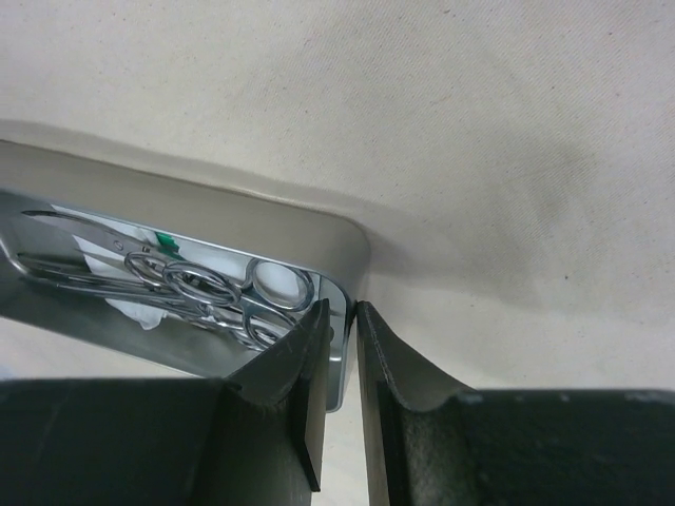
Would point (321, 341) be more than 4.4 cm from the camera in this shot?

Yes

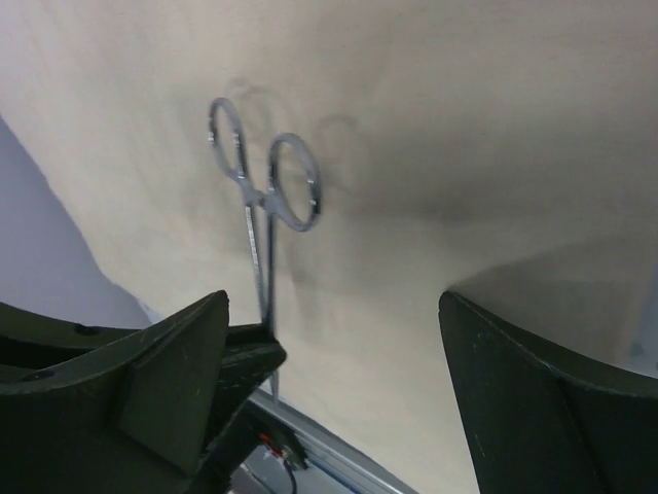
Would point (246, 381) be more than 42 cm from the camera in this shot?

No

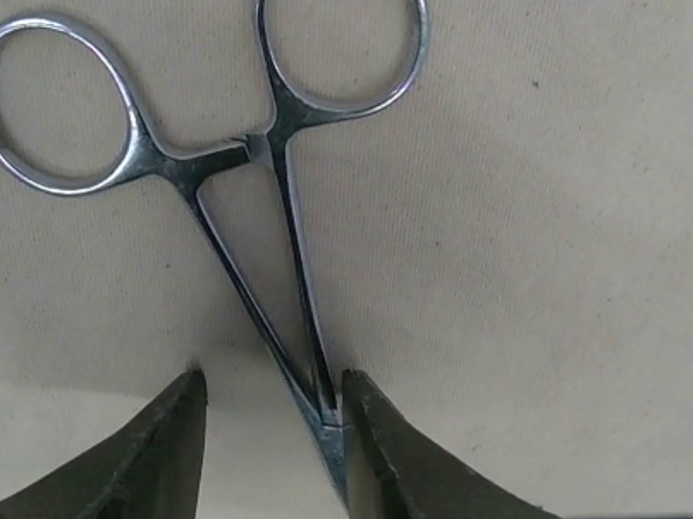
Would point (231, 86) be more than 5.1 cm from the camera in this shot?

Yes

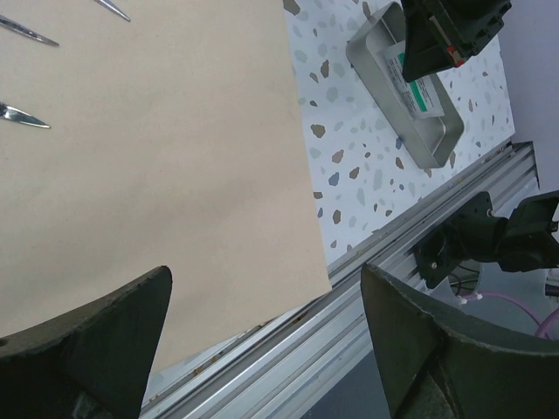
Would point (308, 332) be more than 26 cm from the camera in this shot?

Yes

